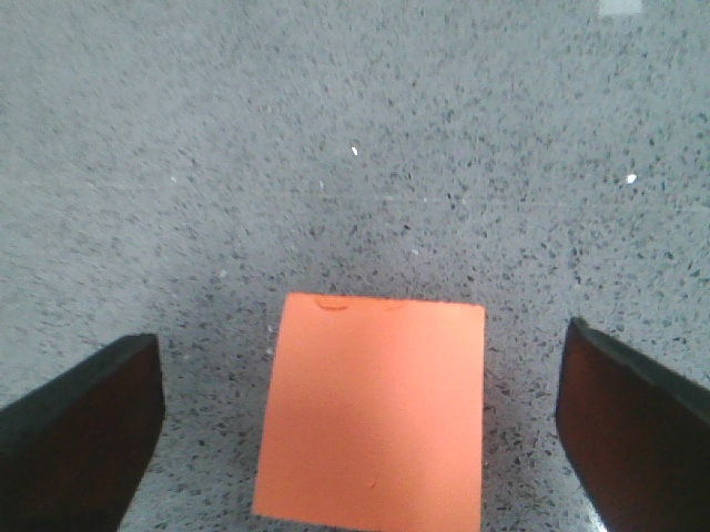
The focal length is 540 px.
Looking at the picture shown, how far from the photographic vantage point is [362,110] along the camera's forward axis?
255mm

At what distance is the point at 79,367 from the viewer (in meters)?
0.080

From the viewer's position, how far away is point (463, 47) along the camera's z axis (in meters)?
0.256

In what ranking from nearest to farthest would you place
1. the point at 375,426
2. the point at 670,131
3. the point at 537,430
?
the point at 375,426 → the point at 537,430 → the point at 670,131

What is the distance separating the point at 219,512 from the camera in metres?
0.205

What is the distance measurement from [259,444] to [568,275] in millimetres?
136

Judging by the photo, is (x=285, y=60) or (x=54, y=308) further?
(x=285, y=60)

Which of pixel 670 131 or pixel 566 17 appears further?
pixel 566 17

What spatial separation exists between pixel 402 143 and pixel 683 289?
0.125m

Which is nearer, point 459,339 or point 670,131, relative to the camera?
point 459,339

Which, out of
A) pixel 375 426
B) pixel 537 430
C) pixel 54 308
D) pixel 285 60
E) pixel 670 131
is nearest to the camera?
pixel 375 426

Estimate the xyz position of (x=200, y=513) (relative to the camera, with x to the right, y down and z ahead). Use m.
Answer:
(-0.059, 0.102, 0.206)

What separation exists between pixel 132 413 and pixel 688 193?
21.2 cm

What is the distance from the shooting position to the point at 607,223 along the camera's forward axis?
21.5 cm

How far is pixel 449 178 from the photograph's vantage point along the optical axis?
23.4 centimetres

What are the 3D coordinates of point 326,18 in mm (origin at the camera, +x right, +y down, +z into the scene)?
(-15, -114, 279)

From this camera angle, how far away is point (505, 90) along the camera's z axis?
24.4 centimetres

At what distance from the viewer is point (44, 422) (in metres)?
0.066

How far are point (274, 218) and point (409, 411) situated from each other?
124 millimetres

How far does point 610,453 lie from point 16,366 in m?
0.248

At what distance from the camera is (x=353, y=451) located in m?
0.145

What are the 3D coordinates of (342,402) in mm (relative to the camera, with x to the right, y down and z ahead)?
(-4, 44, 150)

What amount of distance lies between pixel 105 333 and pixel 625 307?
0.698 feet
